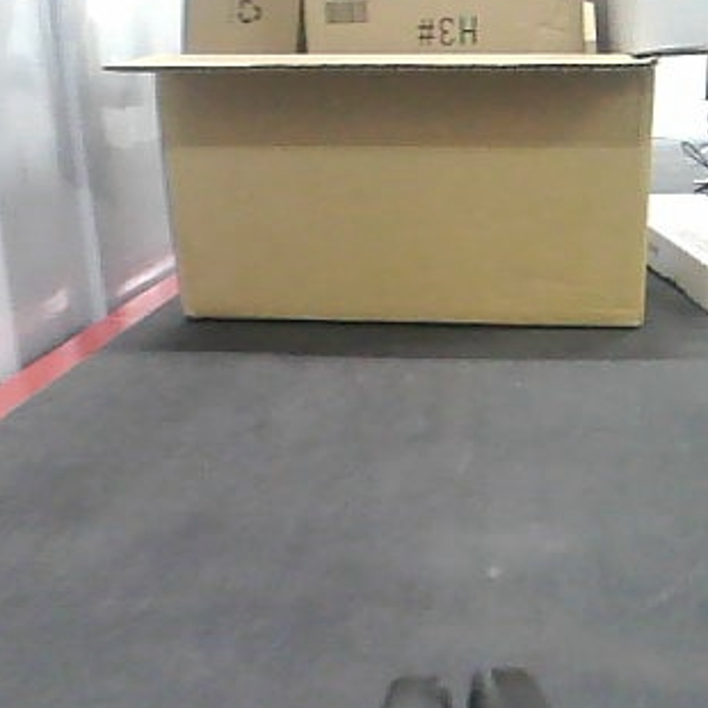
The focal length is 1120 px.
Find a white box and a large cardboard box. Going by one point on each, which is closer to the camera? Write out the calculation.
White box: pixel (656, 12), depth ≈ 90.9 cm
Large cardboard box: pixel (346, 186), depth ≈ 103.5 cm
Compare the depths: 90.9 < 103.5
Closer to the camera: white box
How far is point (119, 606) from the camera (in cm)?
54.2
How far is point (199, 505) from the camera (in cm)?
66.2
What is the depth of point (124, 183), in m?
1.26
